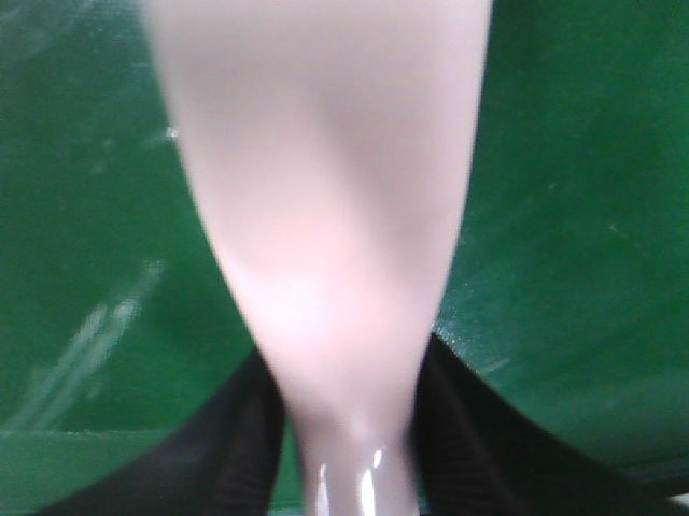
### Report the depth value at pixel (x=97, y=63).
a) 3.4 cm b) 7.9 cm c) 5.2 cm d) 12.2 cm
d

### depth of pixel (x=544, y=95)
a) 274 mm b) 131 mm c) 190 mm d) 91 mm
b

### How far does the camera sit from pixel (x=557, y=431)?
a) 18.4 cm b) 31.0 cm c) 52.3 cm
a

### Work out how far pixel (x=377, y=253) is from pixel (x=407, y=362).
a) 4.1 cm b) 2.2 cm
b

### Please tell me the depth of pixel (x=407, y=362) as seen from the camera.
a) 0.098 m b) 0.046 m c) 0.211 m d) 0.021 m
a

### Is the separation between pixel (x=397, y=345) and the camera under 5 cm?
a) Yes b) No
b

